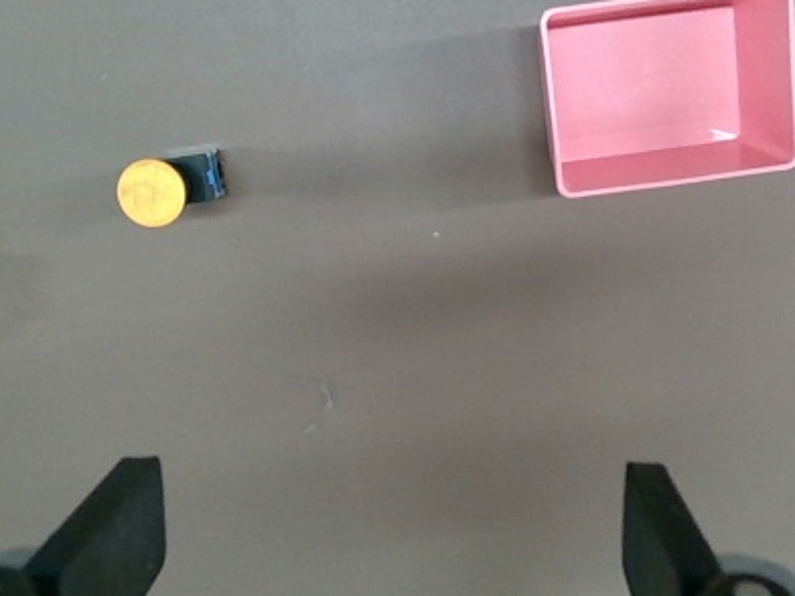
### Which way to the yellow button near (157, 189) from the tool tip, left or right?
left

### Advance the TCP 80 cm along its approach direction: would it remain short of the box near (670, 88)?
no

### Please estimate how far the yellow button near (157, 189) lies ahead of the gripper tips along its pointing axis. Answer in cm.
29 cm

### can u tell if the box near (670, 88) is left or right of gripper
right

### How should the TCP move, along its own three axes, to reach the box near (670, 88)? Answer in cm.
right: 16 cm; up: 9 cm; forward: 36 cm

